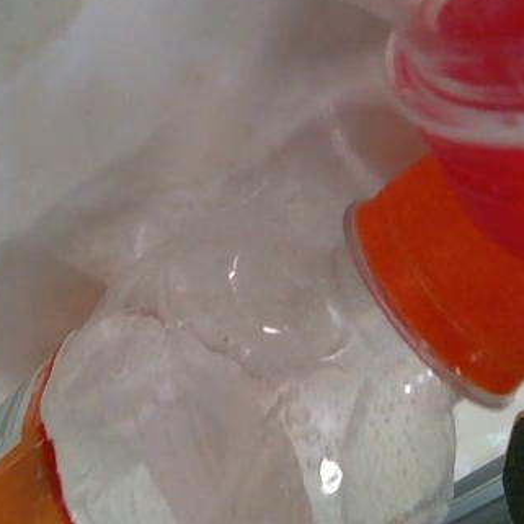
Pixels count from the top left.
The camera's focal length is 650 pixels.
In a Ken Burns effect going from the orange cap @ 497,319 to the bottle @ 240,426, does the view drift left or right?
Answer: left
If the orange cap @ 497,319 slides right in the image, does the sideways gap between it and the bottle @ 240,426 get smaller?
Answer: no
